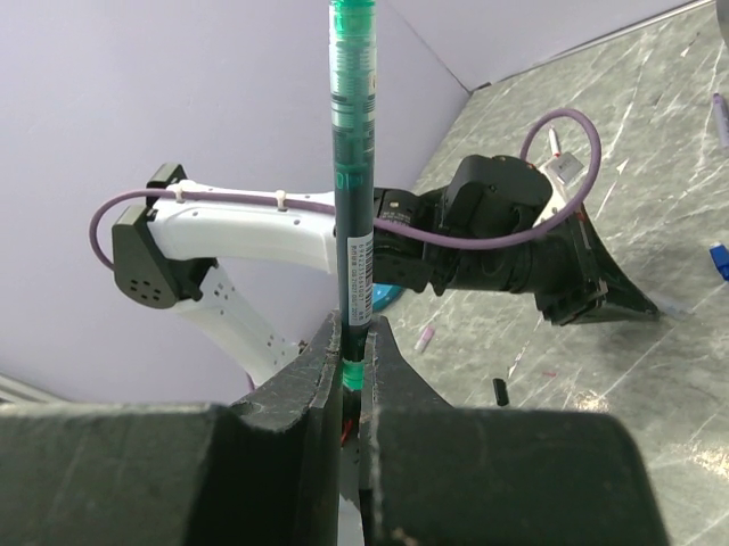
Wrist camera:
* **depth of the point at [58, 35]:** 71.2 cm.
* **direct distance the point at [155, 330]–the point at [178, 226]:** 49.5 cm.
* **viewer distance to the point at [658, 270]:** 44.8 cm.
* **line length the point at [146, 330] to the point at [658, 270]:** 79.6 cm.
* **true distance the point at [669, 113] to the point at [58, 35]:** 90.9 cm.
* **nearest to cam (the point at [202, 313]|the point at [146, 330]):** The point at [202, 313].
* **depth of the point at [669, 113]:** 55.7 cm.
